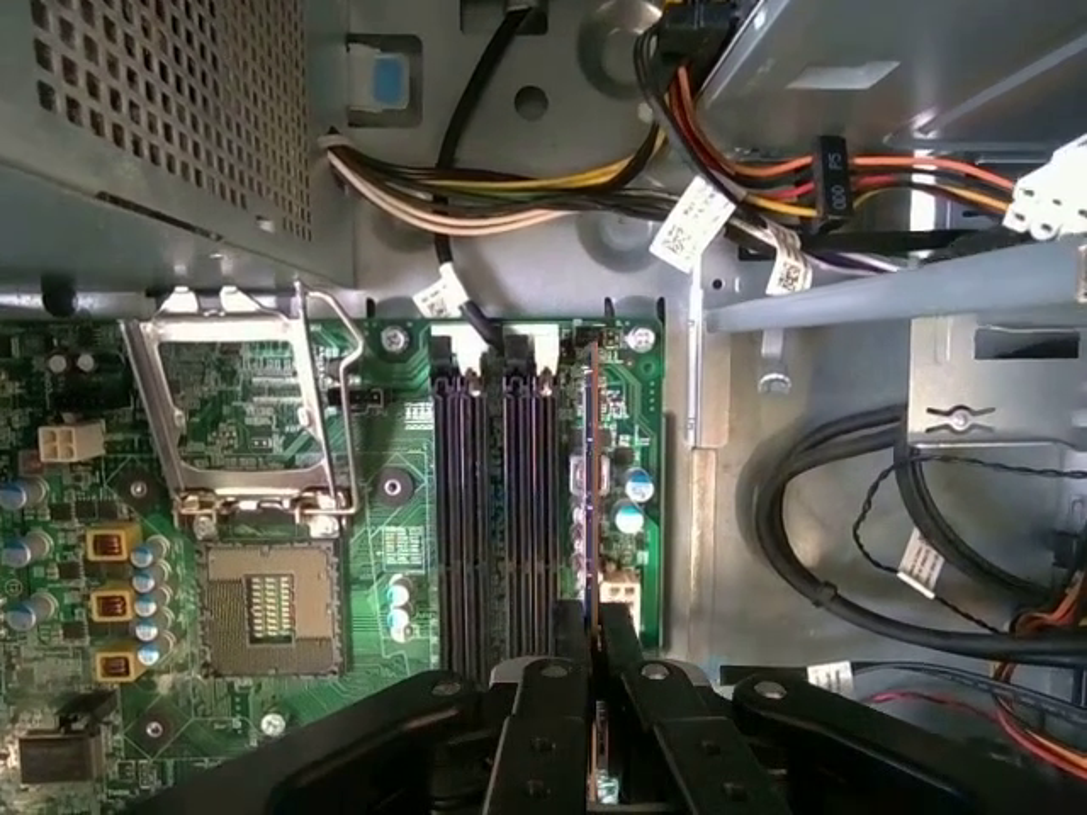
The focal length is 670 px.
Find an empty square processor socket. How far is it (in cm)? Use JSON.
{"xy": [255, 595], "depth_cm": 20.1}
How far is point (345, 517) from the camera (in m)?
0.197
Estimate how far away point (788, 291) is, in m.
0.165
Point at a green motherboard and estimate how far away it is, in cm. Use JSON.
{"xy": [393, 493], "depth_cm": 20.0}
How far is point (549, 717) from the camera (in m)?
0.099
